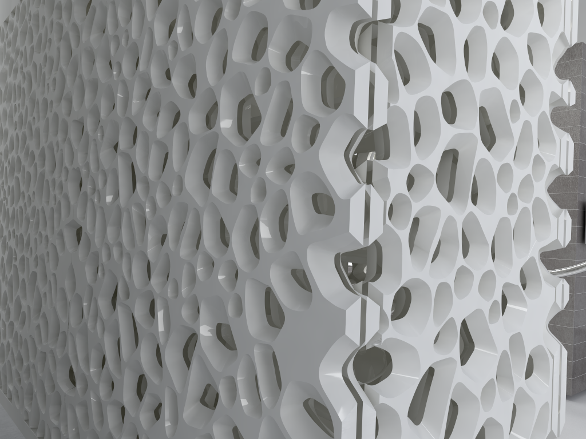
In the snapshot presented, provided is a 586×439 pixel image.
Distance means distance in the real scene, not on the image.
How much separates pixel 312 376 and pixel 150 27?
5.08 feet

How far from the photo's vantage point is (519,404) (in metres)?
1.81

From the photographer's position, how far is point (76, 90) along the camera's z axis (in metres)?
2.79

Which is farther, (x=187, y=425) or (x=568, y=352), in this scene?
(x=568, y=352)

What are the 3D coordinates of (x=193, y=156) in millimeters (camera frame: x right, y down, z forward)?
(-345, -220, 1764)

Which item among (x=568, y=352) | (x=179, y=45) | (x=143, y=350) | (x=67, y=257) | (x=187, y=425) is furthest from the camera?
(x=568, y=352)

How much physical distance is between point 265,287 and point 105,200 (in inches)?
48.2

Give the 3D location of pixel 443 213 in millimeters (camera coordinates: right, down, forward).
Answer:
(420, -17, 1418)

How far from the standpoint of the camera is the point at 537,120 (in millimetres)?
1785

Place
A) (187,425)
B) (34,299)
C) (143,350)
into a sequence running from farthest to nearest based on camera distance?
(34,299) → (143,350) → (187,425)

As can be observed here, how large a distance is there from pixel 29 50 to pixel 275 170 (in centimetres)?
304

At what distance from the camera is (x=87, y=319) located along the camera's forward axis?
8.15ft

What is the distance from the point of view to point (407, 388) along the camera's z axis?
133cm

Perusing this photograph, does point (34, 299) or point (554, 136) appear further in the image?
point (34, 299)

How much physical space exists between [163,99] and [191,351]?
96 cm

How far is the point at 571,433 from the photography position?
11.0 ft

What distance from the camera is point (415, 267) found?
1.36m

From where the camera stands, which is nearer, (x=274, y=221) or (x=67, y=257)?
(x=274, y=221)

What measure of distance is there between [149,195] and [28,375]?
216 cm

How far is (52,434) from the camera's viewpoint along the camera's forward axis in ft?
9.39

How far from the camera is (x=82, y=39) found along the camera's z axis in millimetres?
2717

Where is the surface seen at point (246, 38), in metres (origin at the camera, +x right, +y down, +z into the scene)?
(-0.14, -0.56, 1.57)

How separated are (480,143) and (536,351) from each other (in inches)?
33.4
